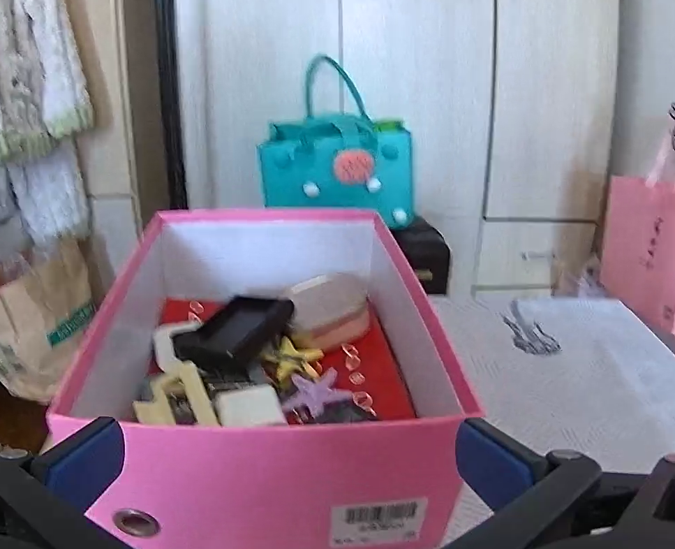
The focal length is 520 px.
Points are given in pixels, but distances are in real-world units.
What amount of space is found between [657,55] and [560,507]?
130.1 centimetres

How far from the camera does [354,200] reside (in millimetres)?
1034

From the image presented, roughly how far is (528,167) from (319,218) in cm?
91.9

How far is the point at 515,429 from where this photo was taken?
37.8 cm

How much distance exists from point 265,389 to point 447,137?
0.97m

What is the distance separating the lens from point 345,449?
22.2 cm

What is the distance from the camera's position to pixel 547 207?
127.3cm

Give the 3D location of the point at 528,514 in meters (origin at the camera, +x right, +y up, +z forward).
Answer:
(0.030, -0.036, 0.070)

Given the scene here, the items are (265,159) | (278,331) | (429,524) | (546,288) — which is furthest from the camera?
(546,288)

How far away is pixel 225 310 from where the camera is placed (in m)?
0.44

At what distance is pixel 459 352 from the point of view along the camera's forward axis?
0.48 metres

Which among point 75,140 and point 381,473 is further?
point 75,140

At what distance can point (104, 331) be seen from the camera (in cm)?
30.0

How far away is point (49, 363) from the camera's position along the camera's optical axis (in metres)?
1.07

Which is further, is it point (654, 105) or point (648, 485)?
point (654, 105)

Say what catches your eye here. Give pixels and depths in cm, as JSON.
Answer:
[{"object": "pink box", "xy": [269, 485], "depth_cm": 22.9}]

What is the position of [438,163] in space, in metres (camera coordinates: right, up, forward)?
(0.240, 0.264, 1.202)

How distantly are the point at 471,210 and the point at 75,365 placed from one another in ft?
3.74
